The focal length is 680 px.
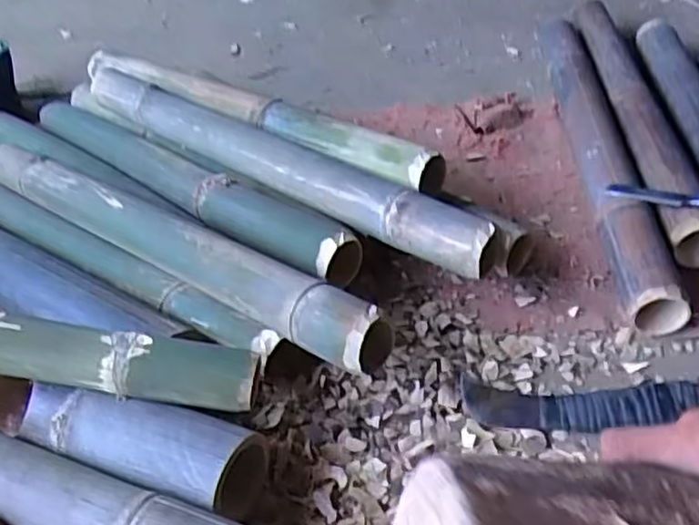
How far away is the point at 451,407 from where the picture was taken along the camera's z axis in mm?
610

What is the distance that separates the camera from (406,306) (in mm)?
707

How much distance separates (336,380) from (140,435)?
184mm

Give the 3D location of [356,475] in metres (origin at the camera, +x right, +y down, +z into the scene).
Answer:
(0.006, 0.178, 0.569)

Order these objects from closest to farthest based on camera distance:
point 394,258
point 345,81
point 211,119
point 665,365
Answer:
point 665,365, point 394,258, point 211,119, point 345,81

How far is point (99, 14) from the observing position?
1588 millimetres

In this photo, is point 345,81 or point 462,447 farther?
point 345,81

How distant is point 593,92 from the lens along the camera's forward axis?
87.9 centimetres

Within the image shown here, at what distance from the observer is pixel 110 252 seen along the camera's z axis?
0.748 meters

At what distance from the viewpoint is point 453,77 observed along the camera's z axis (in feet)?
3.783

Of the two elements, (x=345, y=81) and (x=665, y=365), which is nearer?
(x=665, y=365)

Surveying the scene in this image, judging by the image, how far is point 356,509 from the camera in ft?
1.796

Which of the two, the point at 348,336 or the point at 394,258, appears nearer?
the point at 348,336

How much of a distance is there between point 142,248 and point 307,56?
65.7 cm

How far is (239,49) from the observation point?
1324 millimetres

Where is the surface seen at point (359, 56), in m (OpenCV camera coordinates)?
(0.017, -0.366, 1.213)

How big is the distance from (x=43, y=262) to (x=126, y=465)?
290 mm

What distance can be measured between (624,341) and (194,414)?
1.311 feet

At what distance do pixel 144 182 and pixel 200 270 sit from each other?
0.255 metres

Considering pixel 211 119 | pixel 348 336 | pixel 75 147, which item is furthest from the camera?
pixel 75 147

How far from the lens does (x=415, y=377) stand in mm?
635

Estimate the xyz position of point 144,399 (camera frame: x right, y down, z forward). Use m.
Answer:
(-0.167, 0.112, 0.555)

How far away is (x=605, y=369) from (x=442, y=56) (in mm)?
709
